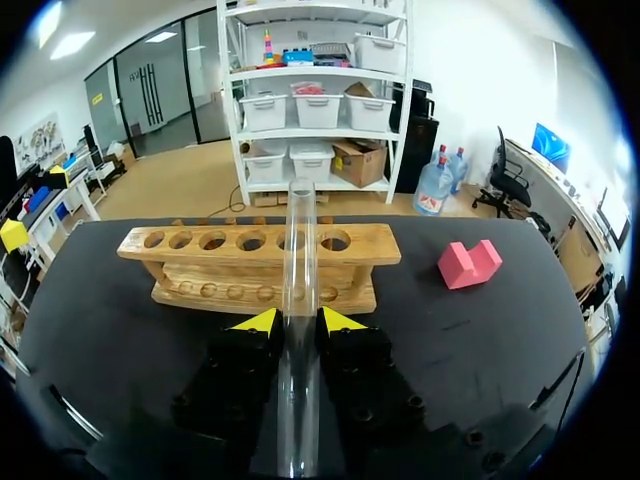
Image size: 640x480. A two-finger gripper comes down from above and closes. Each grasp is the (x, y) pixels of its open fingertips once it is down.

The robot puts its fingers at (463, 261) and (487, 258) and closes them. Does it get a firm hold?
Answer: No

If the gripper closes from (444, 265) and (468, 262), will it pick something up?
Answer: Yes

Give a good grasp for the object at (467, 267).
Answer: [[444, 240], [474, 287]]

